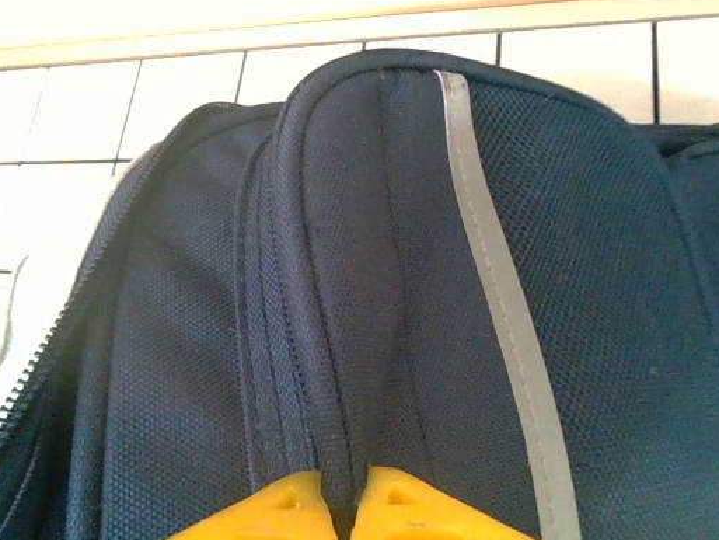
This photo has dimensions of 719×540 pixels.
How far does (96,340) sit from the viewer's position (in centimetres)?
11.8

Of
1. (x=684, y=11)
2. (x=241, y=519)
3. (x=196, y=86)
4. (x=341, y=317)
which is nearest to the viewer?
(x=241, y=519)

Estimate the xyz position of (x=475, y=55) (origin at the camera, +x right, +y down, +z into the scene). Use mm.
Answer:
(82, -152, 405)

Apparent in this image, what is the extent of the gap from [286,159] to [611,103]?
13.26 inches

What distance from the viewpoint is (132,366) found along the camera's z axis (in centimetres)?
11.6

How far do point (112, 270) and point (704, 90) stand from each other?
0.38 metres

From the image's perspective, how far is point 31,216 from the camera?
0.45m

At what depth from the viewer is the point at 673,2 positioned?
1.281 feet

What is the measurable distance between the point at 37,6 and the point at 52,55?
42mm

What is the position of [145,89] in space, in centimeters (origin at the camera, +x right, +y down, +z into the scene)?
(-18.2, -15.3, 46.7)

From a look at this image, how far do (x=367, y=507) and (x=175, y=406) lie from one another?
5.5cm

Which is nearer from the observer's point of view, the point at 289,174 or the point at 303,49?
the point at 289,174

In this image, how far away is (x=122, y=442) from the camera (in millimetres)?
109

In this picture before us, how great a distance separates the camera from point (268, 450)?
0.339ft

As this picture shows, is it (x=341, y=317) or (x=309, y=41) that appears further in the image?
(x=309, y=41)

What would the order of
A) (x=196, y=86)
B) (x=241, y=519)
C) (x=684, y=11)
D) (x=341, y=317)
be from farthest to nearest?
(x=196, y=86) → (x=684, y=11) → (x=341, y=317) → (x=241, y=519)

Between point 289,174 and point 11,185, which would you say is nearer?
point 289,174

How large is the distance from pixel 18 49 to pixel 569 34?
48.7 cm

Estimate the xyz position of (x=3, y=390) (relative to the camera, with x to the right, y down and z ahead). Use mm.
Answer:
(-271, 92, 402)

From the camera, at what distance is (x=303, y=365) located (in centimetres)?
9.4

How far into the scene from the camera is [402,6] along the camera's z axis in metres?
0.44

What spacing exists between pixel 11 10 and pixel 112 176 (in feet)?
0.64

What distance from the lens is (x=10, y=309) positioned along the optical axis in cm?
42.5
